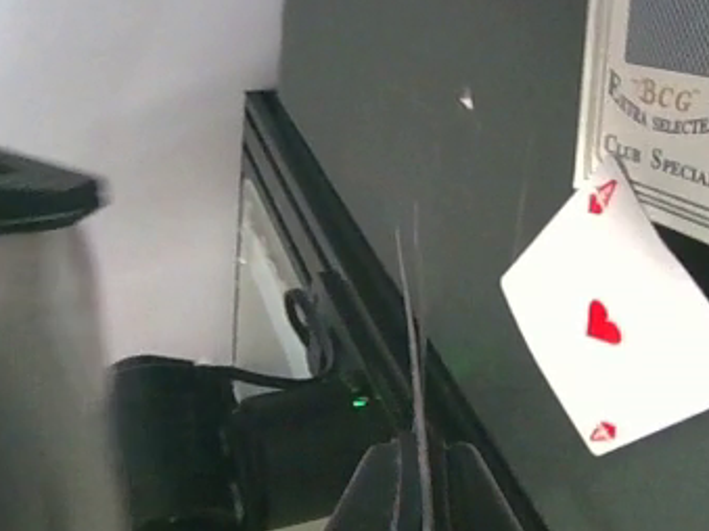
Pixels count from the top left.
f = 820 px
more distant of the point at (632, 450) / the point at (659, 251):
The point at (632, 450)
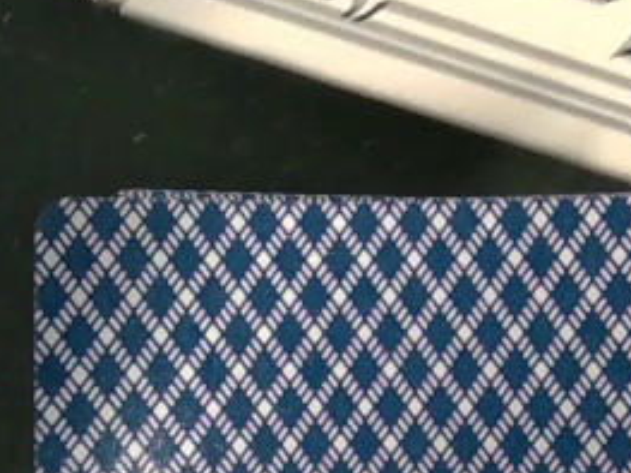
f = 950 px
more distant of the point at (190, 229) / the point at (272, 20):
The point at (272, 20)
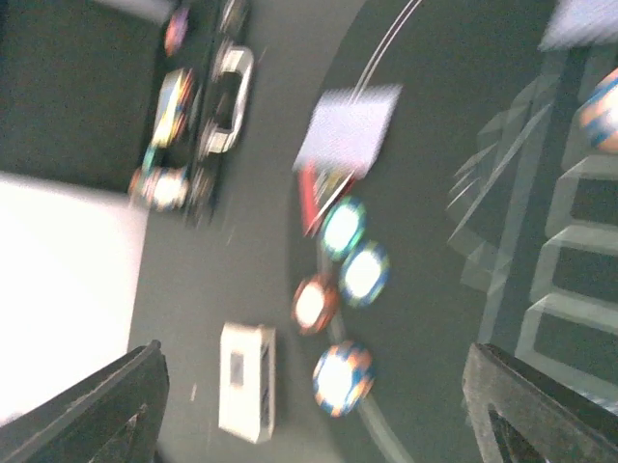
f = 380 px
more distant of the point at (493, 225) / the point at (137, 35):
The point at (137, 35)
